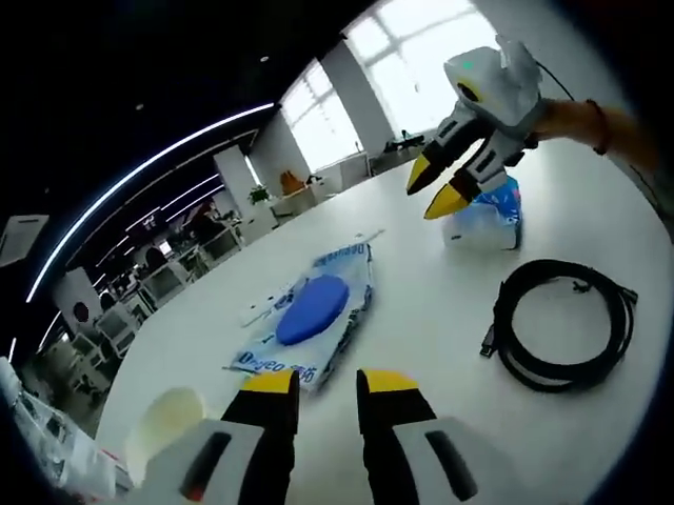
I'm wondering how far point (x=434, y=209) is from point (x=443, y=181). In meters, please. Tell me briefly. 0.423 m or so.
Say whether point (x=150, y=225) is located less than 1.4 m from the camera that shot this. Reply YES or NO. NO.
Need to know the nearer one: point (x=252, y=181) or point (x=309, y=344). Tell me briefly. Pretty sure it's point (x=309, y=344).
Work out how far point (x=443, y=181) is from the camera's viewpoint. In meters, please. Tell me briefly. About 0.530 m.
